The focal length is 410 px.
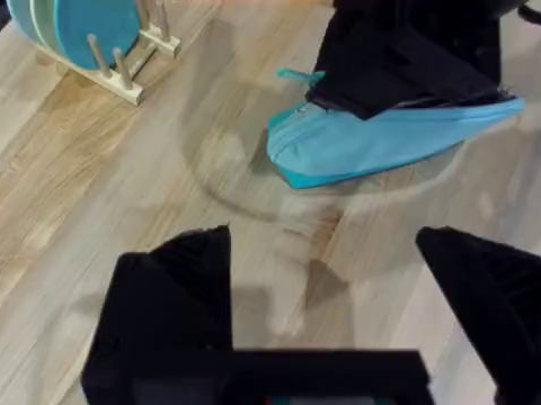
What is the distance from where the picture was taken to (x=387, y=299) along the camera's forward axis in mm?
399

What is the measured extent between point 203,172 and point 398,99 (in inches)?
8.47

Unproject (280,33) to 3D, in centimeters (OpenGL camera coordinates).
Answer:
(1.0, 18.8, -46.0)

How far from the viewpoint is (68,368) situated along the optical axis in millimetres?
339

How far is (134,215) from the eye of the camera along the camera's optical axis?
383 millimetres

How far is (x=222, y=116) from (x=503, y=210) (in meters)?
0.303

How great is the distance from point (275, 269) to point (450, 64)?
24.0cm

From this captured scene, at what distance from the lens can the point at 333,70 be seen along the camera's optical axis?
249 mm

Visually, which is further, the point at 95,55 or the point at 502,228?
the point at 502,228

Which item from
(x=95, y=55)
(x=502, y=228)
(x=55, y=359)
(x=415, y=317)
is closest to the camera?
(x=55, y=359)

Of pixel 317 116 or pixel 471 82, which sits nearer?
pixel 471 82

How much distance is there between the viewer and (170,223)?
1.266 feet

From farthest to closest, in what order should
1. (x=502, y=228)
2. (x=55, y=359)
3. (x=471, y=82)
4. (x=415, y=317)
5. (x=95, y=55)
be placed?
(x=502, y=228)
(x=415, y=317)
(x=95, y=55)
(x=55, y=359)
(x=471, y=82)

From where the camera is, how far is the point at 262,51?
451 mm

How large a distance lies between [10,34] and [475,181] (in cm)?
51.0

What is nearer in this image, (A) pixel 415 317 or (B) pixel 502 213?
(A) pixel 415 317

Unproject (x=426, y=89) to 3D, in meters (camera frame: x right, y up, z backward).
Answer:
(0.082, 0.060, -0.227)

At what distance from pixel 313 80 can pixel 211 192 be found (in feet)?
0.511

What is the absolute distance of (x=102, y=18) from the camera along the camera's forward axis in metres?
0.363

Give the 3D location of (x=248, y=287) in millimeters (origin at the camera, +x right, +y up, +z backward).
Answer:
(-21, -79, -381)

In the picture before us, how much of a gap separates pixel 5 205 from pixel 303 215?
0.937 feet

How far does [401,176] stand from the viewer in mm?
436

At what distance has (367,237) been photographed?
16.24 inches
